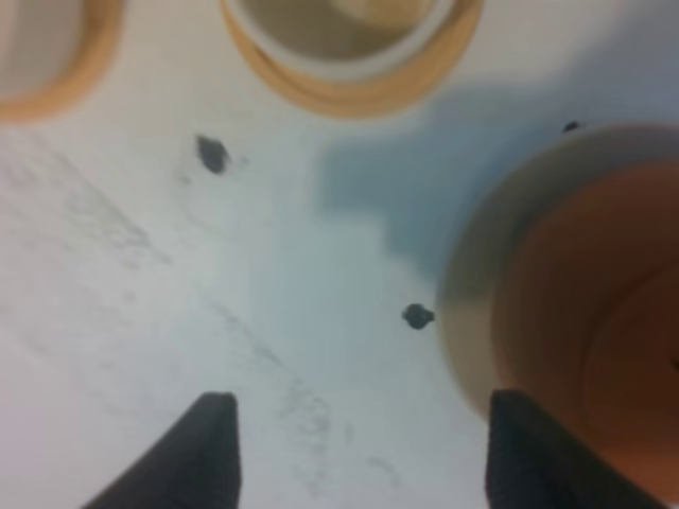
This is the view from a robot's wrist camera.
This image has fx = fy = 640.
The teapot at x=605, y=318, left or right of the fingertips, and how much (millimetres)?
right: 55 mm

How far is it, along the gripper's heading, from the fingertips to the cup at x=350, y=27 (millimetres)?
87 mm

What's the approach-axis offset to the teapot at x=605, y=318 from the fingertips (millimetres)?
24 mm

